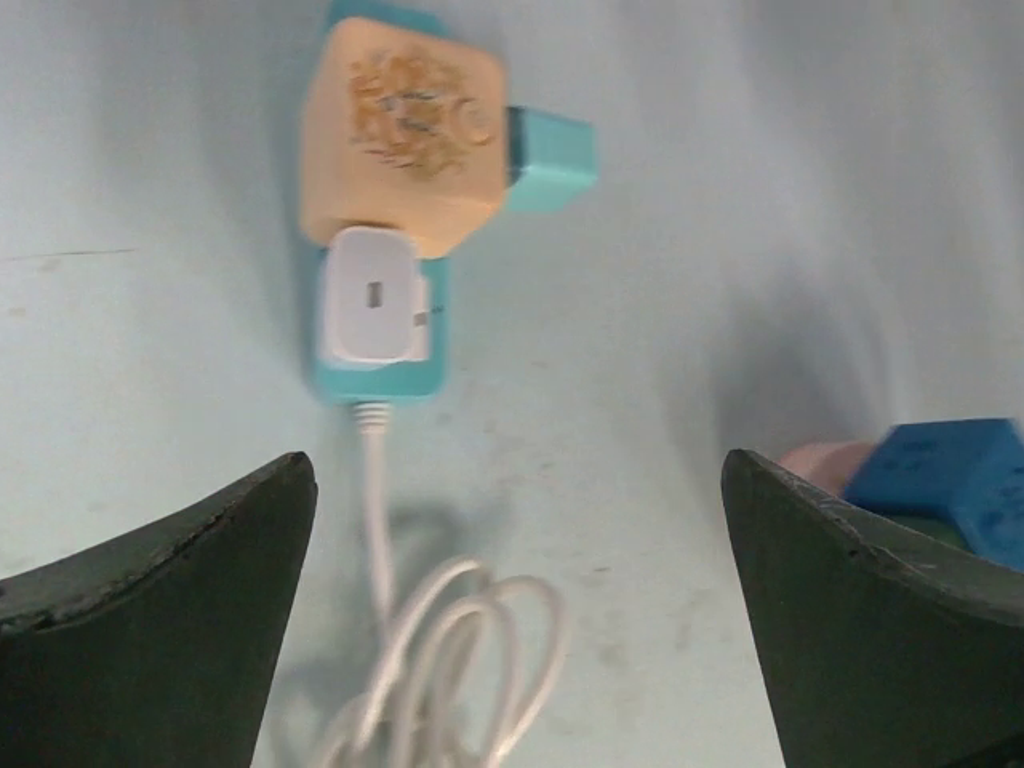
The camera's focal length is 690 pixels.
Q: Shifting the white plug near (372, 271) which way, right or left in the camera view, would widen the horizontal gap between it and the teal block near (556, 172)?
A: left
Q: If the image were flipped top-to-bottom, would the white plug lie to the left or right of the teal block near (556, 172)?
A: left
